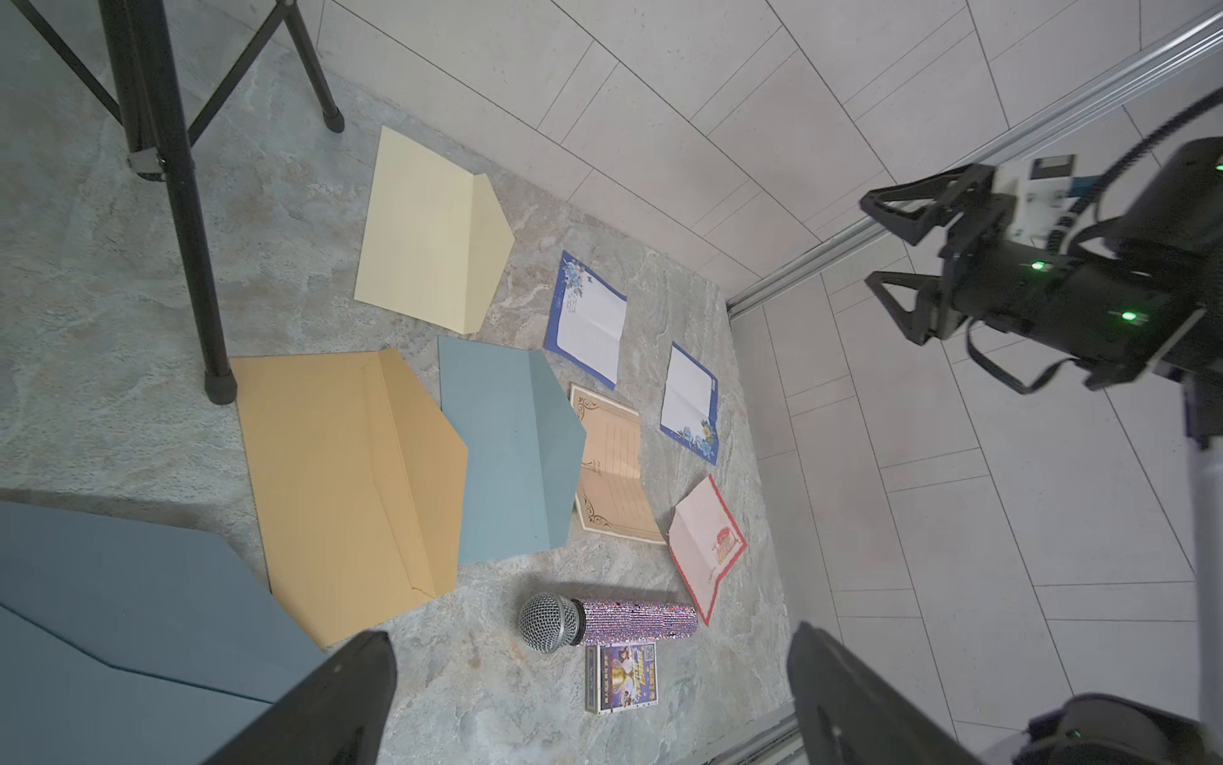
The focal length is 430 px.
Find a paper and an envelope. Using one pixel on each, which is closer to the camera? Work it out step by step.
Paper: pixel (613, 505), depth: about 50.4 cm
Envelope: pixel (354, 447), depth: about 36.5 cm
Depths: 36.5 < 50.4
Closer: envelope
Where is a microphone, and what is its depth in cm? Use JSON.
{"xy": [558, 619], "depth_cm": 38.8}
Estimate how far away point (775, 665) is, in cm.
63.5
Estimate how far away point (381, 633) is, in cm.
9.1
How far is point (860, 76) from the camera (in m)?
0.515
